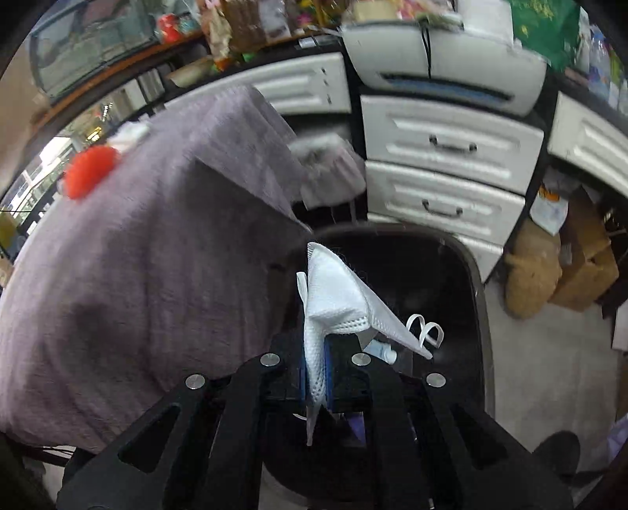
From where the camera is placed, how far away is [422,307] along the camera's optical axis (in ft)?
1.079

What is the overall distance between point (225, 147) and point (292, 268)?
0.147 m

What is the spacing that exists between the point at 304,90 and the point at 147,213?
0.532 metres

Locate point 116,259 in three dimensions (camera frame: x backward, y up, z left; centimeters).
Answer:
(-9.1, -0.3, 10.0)

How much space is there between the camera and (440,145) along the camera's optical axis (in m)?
0.445

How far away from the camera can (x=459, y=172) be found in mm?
468

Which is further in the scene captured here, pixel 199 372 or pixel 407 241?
pixel 407 241

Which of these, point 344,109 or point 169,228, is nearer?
point 169,228

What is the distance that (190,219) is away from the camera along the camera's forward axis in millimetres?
131

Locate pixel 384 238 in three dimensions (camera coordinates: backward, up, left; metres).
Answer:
(-0.281, 0.018, -0.083)

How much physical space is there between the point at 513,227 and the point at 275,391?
0.673 meters

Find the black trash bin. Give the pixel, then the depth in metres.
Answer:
[444, 275], 0.264 metres

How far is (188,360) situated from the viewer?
0.441 ft

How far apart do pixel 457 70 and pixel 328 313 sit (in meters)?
0.460

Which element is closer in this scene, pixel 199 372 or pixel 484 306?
pixel 199 372

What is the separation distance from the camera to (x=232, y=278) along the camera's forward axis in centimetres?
17.8

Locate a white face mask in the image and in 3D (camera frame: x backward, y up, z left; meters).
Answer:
(338, 302), at (-0.104, -0.021, -0.010)

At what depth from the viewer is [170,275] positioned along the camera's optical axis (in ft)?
0.396

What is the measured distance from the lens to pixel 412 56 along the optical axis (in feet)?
0.972
